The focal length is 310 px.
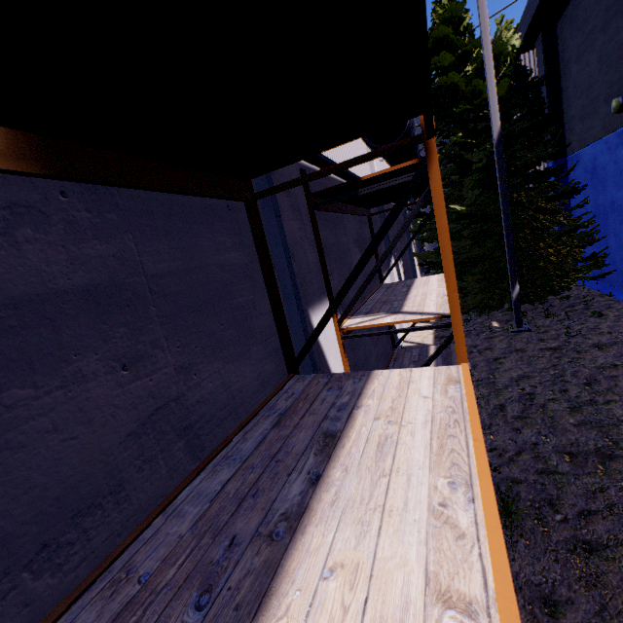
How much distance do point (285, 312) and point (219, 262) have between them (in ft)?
4.01

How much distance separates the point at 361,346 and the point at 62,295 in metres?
5.62

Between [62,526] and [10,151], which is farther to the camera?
[62,526]

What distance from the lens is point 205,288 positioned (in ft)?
8.70

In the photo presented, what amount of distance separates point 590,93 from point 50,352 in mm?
16024

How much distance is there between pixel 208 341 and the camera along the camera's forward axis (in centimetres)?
260

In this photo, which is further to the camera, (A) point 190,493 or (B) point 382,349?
(B) point 382,349

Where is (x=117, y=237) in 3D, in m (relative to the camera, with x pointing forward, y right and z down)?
(1.99, -1.24, -0.48)

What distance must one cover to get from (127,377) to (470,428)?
7.13 ft

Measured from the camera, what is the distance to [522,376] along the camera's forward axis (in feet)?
22.0

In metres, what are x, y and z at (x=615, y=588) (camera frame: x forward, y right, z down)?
(2.83, 2.76, 2.51)

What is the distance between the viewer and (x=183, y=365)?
7.63 feet

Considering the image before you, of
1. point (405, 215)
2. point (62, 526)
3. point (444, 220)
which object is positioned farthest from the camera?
point (405, 215)

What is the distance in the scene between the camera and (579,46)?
10828 millimetres

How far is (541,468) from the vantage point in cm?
428

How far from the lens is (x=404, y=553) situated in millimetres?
1300

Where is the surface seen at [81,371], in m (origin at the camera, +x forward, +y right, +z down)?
(1.70, -1.25, 0.33)

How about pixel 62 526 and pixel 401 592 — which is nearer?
pixel 401 592

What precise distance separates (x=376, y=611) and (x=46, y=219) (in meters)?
2.32

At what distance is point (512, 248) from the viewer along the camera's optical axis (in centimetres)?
877

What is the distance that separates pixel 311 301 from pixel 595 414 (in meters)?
5.07

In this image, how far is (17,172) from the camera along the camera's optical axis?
4.82ft

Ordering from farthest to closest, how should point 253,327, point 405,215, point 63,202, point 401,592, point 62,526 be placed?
1. point 405,215
2. point 253,327
3. point 63,202
4. point 62,526
5. point 401,592
